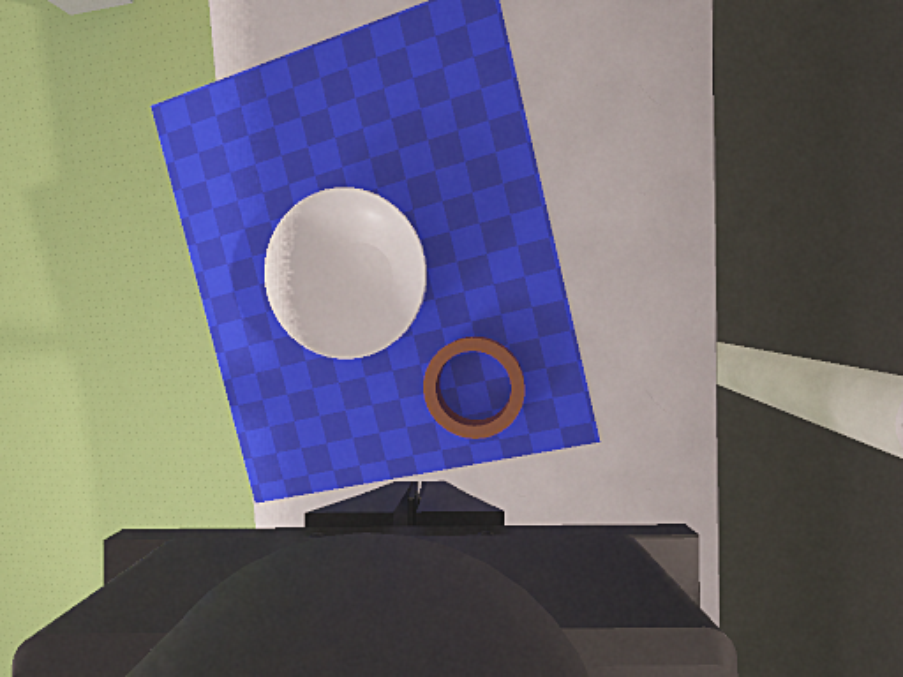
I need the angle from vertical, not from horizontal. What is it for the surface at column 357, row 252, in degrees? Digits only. 89
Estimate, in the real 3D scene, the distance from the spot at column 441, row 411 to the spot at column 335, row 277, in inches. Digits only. 7.2
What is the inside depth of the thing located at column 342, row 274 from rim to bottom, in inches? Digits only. 1.8
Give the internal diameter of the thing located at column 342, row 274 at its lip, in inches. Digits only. 6.4
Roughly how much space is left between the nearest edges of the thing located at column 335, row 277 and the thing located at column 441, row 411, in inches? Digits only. 1.5
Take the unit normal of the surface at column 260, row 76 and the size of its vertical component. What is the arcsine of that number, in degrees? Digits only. 89
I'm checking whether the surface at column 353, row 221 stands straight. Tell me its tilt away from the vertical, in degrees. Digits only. 61
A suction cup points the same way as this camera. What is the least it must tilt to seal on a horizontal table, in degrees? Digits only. 10
